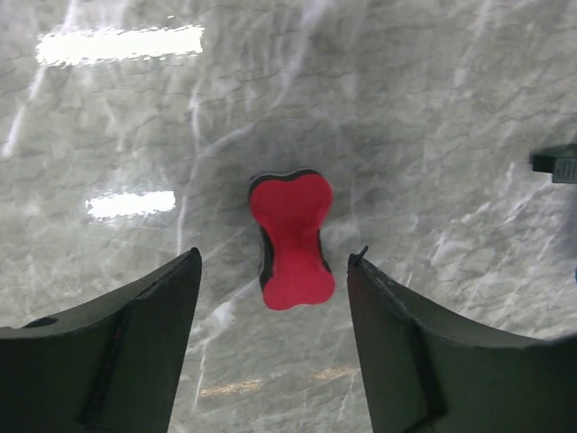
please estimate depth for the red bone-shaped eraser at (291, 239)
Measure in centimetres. 16.5 cm
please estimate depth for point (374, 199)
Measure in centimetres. 18.7 cm
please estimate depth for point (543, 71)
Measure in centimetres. 17.1 cm
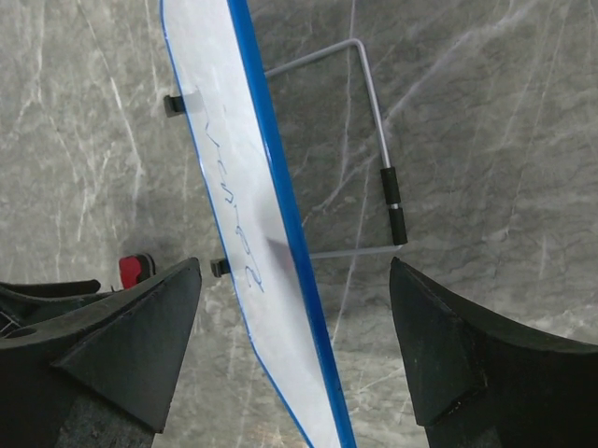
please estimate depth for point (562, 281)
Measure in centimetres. 23.0 cm
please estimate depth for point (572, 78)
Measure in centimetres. 20.2 cm
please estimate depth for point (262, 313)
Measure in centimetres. 23.6 cm
